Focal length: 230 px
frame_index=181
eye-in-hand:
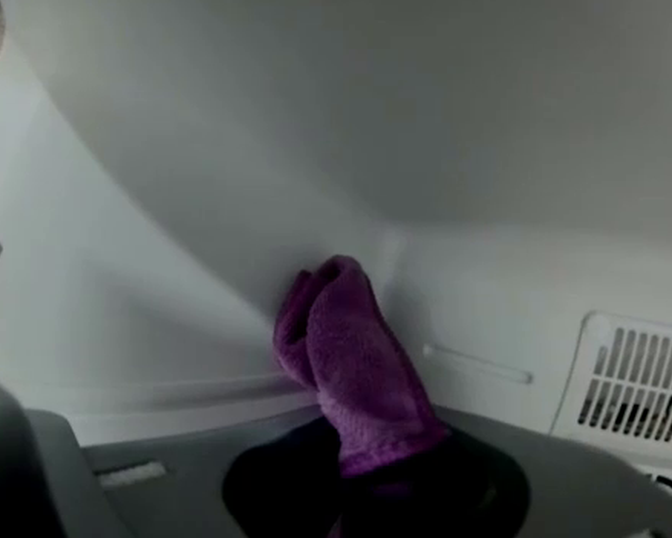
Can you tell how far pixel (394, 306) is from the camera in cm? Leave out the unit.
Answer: 13.6
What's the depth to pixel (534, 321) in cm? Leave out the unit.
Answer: 8.1
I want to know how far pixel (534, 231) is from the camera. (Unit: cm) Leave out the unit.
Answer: 8.7
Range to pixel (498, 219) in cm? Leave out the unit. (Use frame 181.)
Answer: 9.6
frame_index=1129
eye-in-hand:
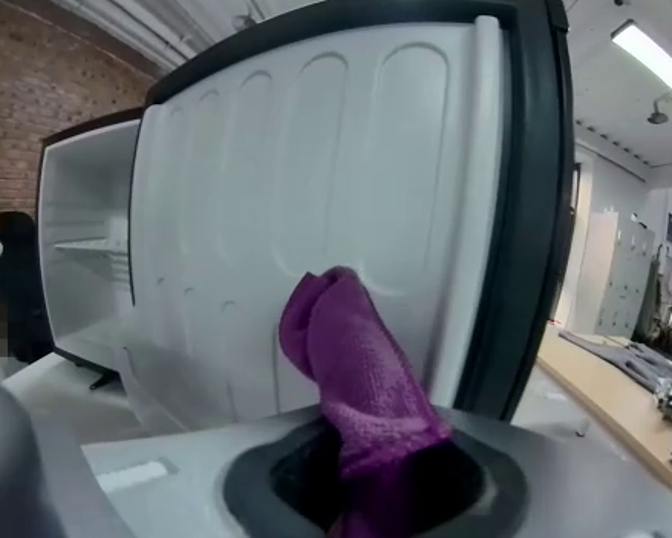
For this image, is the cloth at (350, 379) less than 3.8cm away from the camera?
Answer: no
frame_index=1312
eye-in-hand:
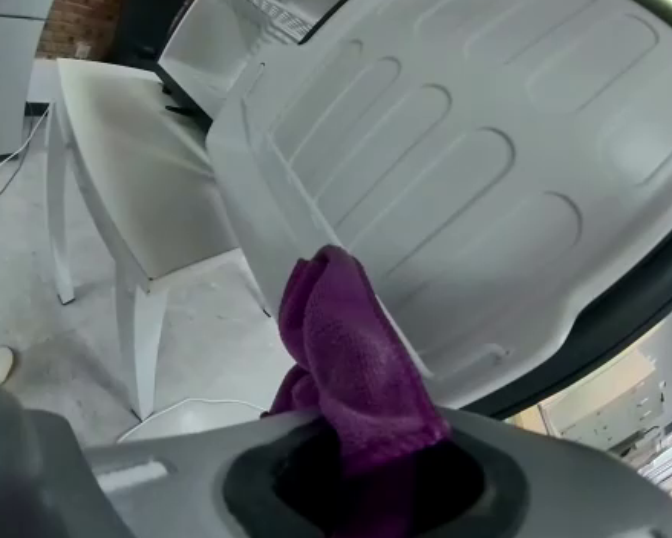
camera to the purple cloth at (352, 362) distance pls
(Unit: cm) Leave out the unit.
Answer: 8.5
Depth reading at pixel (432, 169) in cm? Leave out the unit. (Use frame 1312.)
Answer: 13.9
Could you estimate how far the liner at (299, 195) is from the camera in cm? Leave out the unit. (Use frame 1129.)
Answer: 13.6
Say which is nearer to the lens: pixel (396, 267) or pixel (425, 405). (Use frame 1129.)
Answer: pixel (425, 405)
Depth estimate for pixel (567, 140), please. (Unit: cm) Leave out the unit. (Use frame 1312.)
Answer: 8.9
